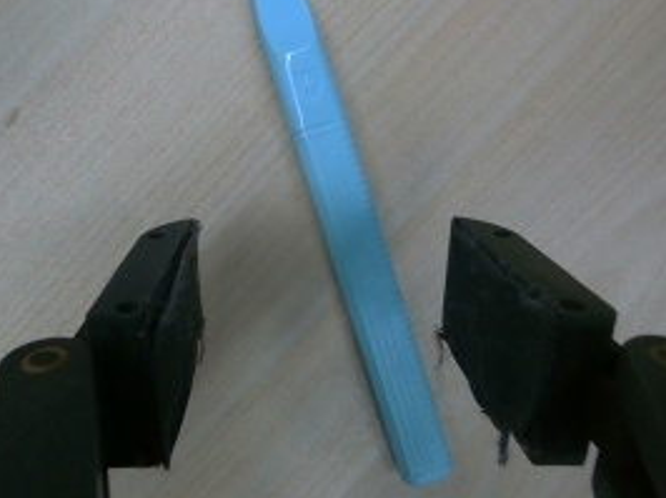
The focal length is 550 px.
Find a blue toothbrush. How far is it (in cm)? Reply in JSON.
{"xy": [304, 81], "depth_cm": 11.8}
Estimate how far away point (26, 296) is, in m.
0.123
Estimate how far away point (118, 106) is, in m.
0.121
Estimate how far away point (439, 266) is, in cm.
13.0
